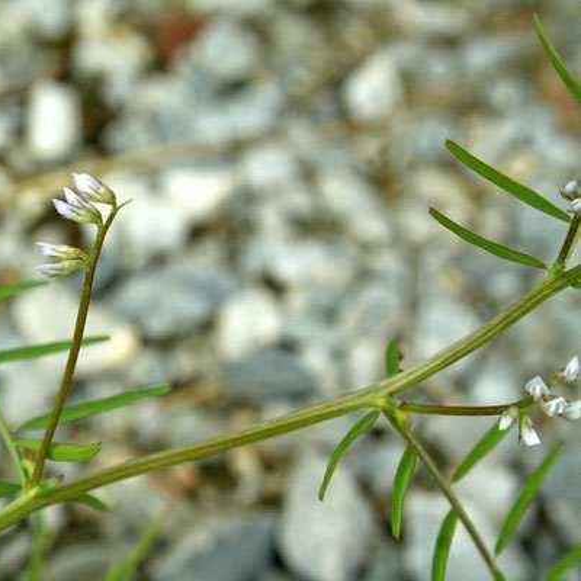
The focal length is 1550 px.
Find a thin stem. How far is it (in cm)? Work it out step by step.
Location: (73, 347)
Endpoints: (35, 484), (116, 205)
Span in pixels = √((116 − 35)² + (484 − 205)²) = 291 px
Physical span ≈ 2.2 cm
Distance = focal length × physical span / span in pixels = 1550 × 2.2 / 291 = 11.7 cm
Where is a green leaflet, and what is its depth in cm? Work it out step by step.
Location: (93, 407)
Endpoints: (15, 430), (169, 387)
Span in pixels = √((169 − 15)² + (430 − 387)²) = 160 px
Physical span ≈ 1.4 cm
Distance = focal length × physical span / span in pixels = 1550 × 1.4 / 160 = 13.6 cm
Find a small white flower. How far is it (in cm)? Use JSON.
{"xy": [61, 252], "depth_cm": 11.7}
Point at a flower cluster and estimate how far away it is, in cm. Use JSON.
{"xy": [76, 214], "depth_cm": 11.7}
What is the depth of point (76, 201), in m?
0.116
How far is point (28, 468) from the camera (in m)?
0.129
